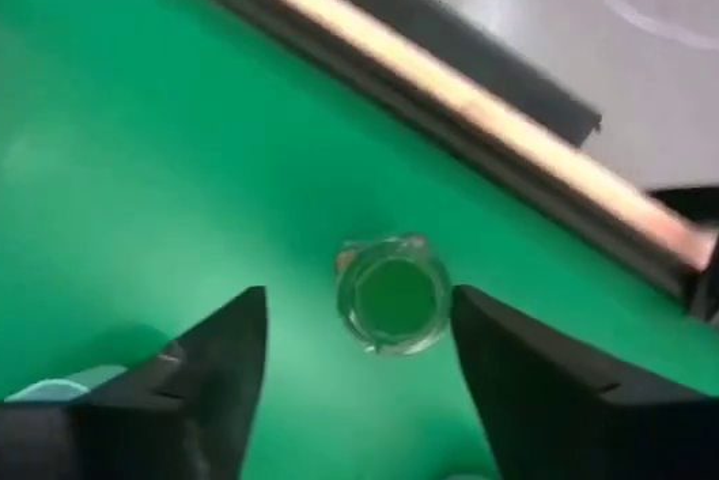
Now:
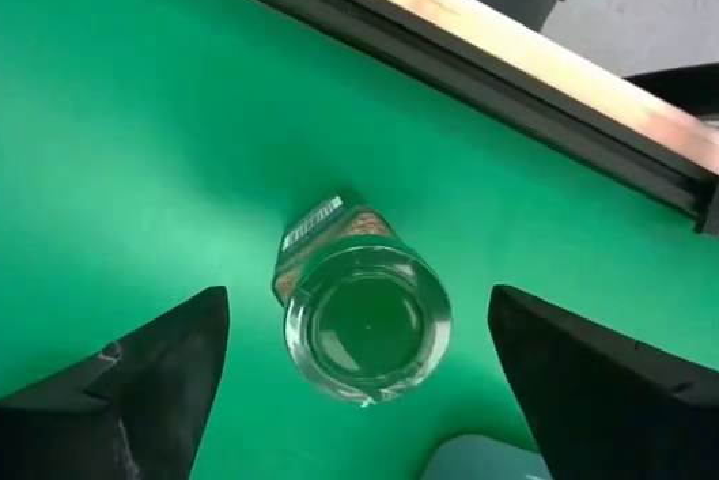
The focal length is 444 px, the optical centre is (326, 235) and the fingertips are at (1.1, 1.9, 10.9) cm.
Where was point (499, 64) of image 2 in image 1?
[534, 165]
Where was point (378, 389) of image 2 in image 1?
[382, 343]
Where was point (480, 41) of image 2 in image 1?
[518, 143]
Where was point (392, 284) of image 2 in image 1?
[415, 270]
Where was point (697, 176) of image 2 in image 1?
[685, 271]
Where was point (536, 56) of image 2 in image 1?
[566, 162]
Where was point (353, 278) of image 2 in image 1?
[388, 260]
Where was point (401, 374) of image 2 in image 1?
[404, 337]
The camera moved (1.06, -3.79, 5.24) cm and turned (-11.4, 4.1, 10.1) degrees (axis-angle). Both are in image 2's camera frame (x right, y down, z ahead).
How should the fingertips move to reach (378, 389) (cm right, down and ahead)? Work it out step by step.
In image 1: (382, 343)
Lens distortion: small
With the camera's turn undone = (382, 343) rotated by (11.4, -4.1, -10.1) degrees = (359, 244)
Parallax in y = 244 - 389 = -145 px
Pixels from centre = 244 - 235 = 9 px
Depth = (focal length * move down - pixels from centre * move ahead) / parallax = (444 * (-3.79) - 9 * 5.24) / (-145) = (-1682.76 - 47.16) / (-145) = -1729.92 / (-145) = 11.9 cm
Right of the camera = (x - centre x) * depth / focal length = (378 - 326) * 11.9 / 444 = 1.4 cm
Down from the camera = (y - centre y) * depth / focal length = (389 - 235) * 11.9 / 444 = 4.1 cm
From the fingertips = (right, down, depth) - fingertips = (1.4, 4.1, 11.9) - (1.1, 1.9, 10.9) = (0.3, 2.2, 1.0) cm
Is that point where the fingertips would close? no
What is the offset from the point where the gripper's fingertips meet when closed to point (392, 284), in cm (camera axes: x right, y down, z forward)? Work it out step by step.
In image 1: (415, 270)
Lens distortion: small
With the camera's turn undone = (415, 270) rotated by (11.4, -4.1, -10.1) degrees = (380, 168)
Parallax in y = 168 - 284 = -116 px
Pixels from centre = 168 - 235 = -67 px
Depth = (focal length * move down - pixels from centre * move ahead) / parallax = (444 * (-3.79) - (-67) * 5.24) / (-116) = (-1682.76 - (-351.08)) / (-116) = -1331.68 / (-116) = 11.5 cm
Right of the camera = (x - centre x) * depth / focal length = (392 - 326) * 11.5 / 444 = 1.7 cm
Down from the camera = (y - centre y) * depth / focal length = (284 - 235) * 11.5 / 444 = 1.3 cm
From the fingertips = (right, down, depth) - fingertips = (1.7, 1.3, 11.5) - (1.1, 1.9, 10.9) = (0.6, -0.6, 0.6) cm
Is that point where the fingertips would close? maybe
